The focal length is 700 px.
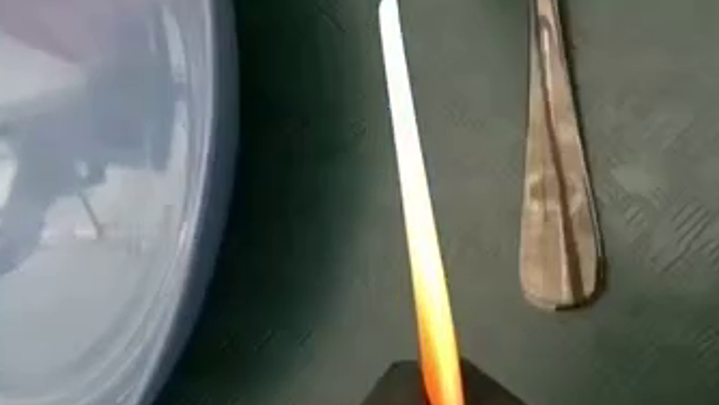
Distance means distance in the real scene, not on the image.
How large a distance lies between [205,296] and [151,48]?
77 mm

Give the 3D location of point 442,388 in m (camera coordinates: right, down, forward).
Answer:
(0.011, 0.024, 0.088)

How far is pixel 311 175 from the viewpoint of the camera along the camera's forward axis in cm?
18.2

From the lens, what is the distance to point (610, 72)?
0.146 meters

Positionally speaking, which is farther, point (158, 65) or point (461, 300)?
point (158, 65)

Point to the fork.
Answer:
(423, 268)

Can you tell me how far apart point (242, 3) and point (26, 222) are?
0.110 meters

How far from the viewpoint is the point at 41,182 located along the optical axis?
234 millimetres

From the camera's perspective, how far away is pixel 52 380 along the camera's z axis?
222mm

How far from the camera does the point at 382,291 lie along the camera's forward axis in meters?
0.170

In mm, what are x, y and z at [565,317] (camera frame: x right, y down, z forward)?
(44, 25, 148)

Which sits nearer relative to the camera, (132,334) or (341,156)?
(341,156)

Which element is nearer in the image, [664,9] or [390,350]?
[664,9]

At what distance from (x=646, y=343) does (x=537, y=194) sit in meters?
0.038

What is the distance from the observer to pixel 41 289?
23.1 centimetres

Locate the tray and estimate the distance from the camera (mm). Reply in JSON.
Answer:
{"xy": [672, 309], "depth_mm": 137}

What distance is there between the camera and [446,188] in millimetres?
163

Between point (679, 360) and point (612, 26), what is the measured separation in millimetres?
69

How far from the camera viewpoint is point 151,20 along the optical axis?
0.699 ft
